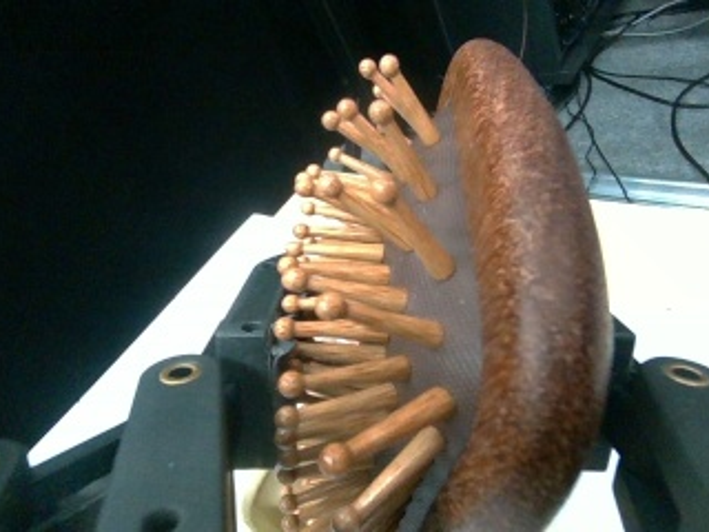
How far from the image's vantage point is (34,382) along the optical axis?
1.045 metres

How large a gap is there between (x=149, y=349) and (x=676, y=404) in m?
0.450

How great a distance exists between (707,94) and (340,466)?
1541 millimetres

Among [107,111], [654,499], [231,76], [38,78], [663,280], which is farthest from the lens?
[231,76]

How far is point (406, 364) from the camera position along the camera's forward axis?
8.5 cm

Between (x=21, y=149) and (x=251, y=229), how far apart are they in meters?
0.716

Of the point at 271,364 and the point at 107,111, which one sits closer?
the point at 271,364

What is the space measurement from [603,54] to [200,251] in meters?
1.386

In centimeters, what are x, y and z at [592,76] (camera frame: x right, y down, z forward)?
(73.6, -58.7, 148.1)

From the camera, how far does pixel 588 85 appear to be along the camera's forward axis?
4.797ft

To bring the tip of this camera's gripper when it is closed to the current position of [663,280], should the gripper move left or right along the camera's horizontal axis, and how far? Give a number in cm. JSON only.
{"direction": "right", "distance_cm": 17.6}

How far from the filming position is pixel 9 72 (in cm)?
88.7

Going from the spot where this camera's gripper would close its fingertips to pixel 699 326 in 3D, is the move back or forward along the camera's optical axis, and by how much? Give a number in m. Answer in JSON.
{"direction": "forward", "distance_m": 0.138}

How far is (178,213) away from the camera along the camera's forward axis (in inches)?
46.60

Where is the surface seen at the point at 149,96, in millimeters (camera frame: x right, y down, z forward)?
(-460, -381, 1075)

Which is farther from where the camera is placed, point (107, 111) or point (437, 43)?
point (437, 43)

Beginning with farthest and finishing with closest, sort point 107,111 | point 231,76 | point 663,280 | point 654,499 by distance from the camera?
point 231,76 → point 107,111 → point 663,280 → point 654,499

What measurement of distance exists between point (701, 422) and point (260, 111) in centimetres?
131.8

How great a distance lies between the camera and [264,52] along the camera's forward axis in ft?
4.080

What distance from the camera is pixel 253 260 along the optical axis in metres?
0.465

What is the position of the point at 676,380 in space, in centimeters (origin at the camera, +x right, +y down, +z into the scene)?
(4.7, 1.7, 6.9)

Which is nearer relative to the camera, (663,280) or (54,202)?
(663,280)

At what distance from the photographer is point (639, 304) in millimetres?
274

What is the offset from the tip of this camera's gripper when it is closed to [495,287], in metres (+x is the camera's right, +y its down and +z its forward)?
(0.008, -0.004, -0.054)

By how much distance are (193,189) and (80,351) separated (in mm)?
460

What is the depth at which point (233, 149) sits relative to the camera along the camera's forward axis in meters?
1.245

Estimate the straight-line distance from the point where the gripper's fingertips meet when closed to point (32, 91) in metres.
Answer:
1.080
